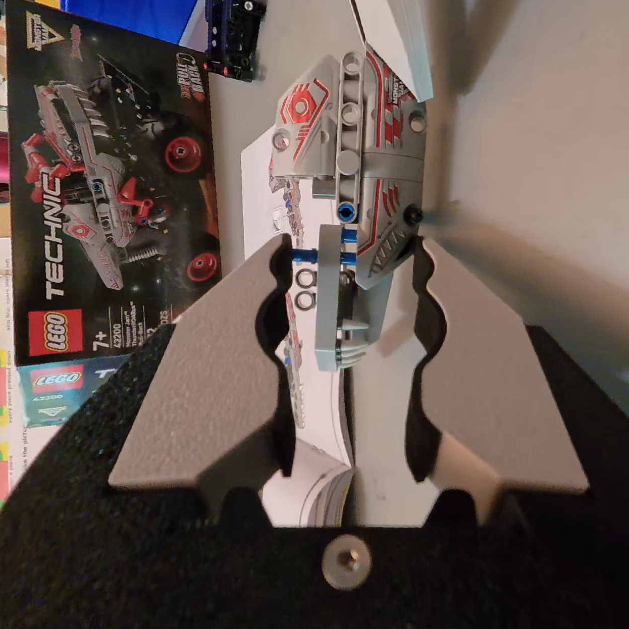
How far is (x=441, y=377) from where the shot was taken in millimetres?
80

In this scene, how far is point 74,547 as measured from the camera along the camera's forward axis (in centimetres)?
6.1

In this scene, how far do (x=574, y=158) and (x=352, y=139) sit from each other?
0.222ft

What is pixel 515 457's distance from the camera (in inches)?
2.57

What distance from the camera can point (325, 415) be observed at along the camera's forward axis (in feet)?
0.72

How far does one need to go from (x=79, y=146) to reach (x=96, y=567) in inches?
13.03

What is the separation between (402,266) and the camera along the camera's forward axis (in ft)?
0.54

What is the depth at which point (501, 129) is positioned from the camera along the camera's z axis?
0.12 meters

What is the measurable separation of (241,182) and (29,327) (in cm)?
17.4

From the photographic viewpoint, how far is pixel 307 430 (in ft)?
0.78

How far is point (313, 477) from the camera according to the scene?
0.21 meters

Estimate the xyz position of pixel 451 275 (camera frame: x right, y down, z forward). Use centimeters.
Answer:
(3.8, -1.1, 10.8)

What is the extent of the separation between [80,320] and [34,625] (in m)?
0.29

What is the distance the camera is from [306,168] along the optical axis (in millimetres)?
136

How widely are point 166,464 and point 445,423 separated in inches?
1.84

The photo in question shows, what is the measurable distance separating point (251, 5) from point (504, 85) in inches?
8.24

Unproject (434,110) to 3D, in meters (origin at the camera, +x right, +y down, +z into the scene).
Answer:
(0.046, -0.077, 0.144)

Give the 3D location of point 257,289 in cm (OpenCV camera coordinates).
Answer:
(-1.4, -0.7, 10.7)
